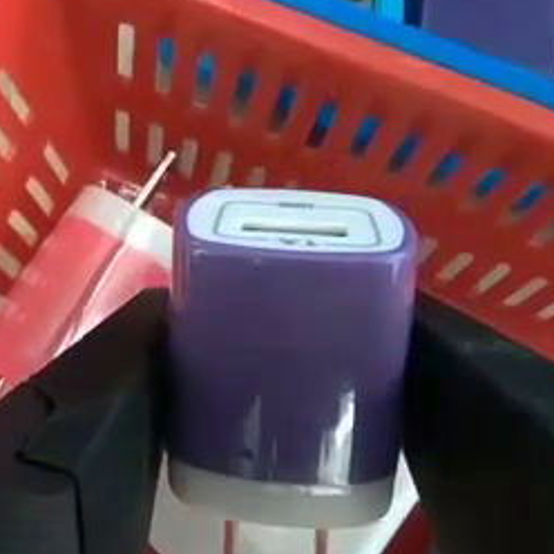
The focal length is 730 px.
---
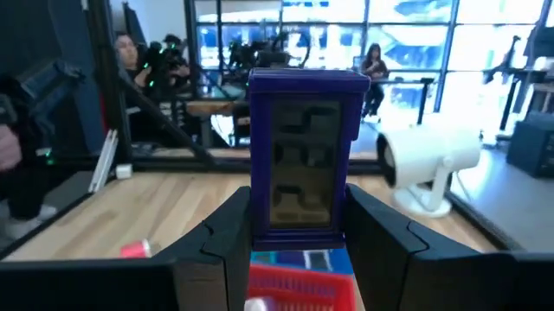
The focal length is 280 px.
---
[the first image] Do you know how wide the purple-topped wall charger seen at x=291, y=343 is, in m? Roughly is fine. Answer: 0.03 meters
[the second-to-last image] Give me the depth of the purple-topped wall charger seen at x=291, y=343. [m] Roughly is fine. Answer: 0.08 meters
